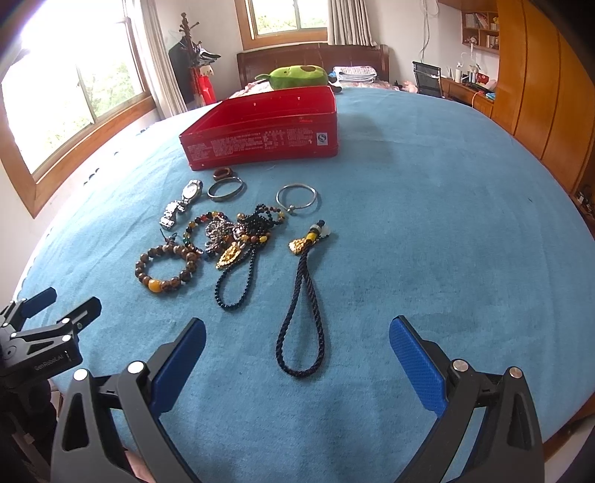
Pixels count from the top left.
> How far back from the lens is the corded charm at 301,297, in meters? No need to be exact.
0.18 meters
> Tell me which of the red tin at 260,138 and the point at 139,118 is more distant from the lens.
the point at 139,118
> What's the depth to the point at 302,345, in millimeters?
153 millimeters
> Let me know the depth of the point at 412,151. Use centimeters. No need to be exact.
30 centimeters
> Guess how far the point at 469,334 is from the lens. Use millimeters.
136 millimeters
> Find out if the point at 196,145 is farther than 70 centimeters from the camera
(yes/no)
no
